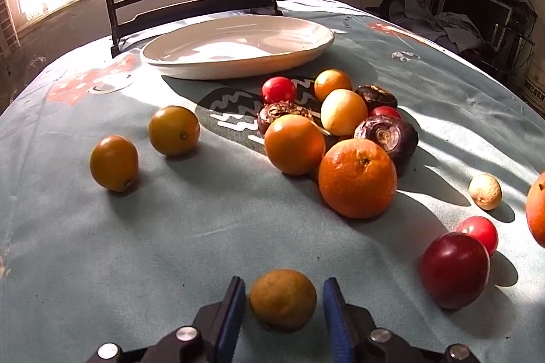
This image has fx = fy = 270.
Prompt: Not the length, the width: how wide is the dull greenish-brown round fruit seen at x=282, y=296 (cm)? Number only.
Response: 3

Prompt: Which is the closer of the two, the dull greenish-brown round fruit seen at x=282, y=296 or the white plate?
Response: dull greenish-brown round fruit

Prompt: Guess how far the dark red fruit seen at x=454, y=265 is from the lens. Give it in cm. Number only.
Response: 10

